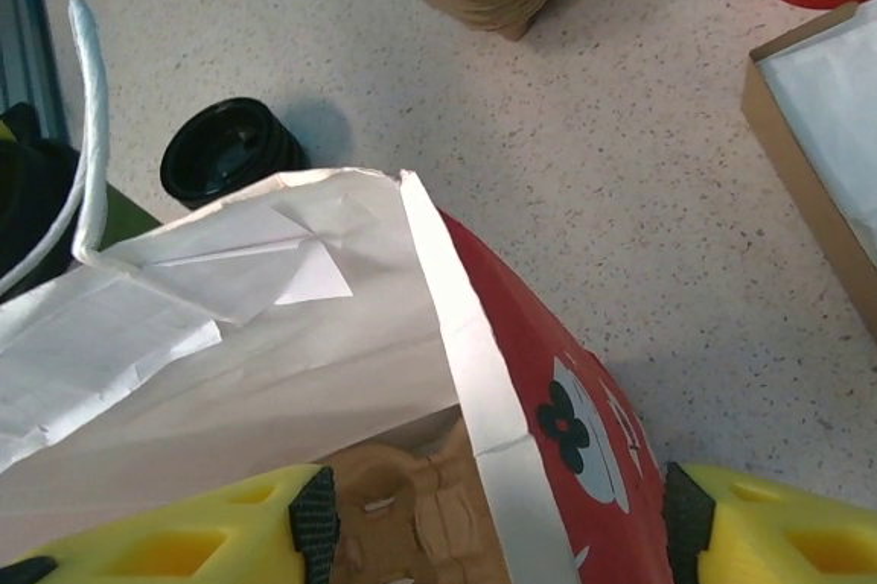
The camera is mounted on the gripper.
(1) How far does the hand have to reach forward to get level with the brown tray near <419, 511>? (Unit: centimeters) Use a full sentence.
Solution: Moving straight along its axis, the tool tip reaches the level of the brown tray near <419, 511> after 16.3 centimeters.
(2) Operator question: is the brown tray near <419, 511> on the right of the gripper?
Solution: no
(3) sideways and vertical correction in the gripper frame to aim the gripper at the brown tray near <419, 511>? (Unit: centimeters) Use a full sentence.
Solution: To center the brown tray near <419, 511> on the tool axis, the gripper moves 4.0 centimeters left and 18.6 centimeters down.
